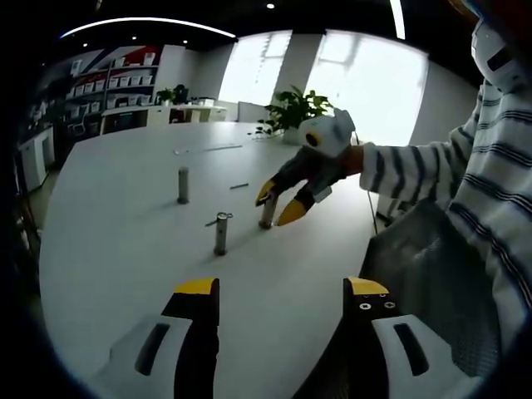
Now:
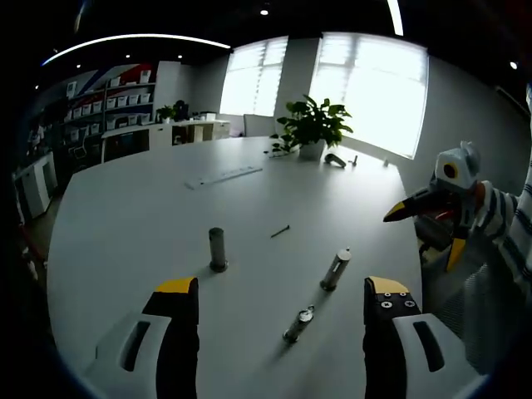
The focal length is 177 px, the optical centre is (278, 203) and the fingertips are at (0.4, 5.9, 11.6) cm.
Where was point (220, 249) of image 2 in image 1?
[185, 186]
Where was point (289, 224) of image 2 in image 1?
[249, 182]
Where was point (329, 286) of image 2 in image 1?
[265, 224]
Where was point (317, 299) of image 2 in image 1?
[252, 232]
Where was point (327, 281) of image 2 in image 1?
[263, 220]
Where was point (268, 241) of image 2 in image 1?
[227, 191]
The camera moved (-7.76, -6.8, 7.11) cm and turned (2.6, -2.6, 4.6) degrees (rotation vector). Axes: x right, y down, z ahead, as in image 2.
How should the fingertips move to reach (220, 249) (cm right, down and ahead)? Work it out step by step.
Match in image 1: (185, 186)
Lens distortion: too large to triangulate
Estimated depth ≈ 21.5 cm
Right of the camera ≈ -7.5 cm
Down from the camera ≈ 6.0 cm
From the fingertips = (right, down, depth) - fingertips = (-7.5, 6.0, 21.5) - (0.4, 5.9, 11.6) = (-7.9, 0.1, 9.9) cm
Would the fingertips close on that exact spot? no
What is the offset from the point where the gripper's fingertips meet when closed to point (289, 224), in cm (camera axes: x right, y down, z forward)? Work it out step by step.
Match in image 1: (249, 182)
Lens distortion: small
With the camera's turn undone = (249, 182) rotated by (-2.6, 2.6, -4.6) degrees = (256, 192)
Shift in x = 256 - 289 = -33 px
Pixels from centre = 256 - 278 = -22 px
Depth = (focal length · move right - pixels from centre · move ahead) / shift = (177 · (-7.76) - (-22) · 7.11) / (-33) = (-1373.52 - (-156.42)) / (-33) = -1217.1 / (-33) = 36.9 cm
Right of the camera = (x - centre x) · depth / focal length = (289 - 278) · 36.9 / 177 = 2.3 cm
Down from the camera = (y - centre y) · depth / focal length = (224 - 203) · 36.9 / 177 = 4.4 cm
From the fingertips = (right, down, depth) - fingertips = (2.3, 4.4, 36.9) - (0.4, 5.9, 11.6) = (1.9, -1.5, 25.3) cm
Would the fingertips close on that exact spot? no
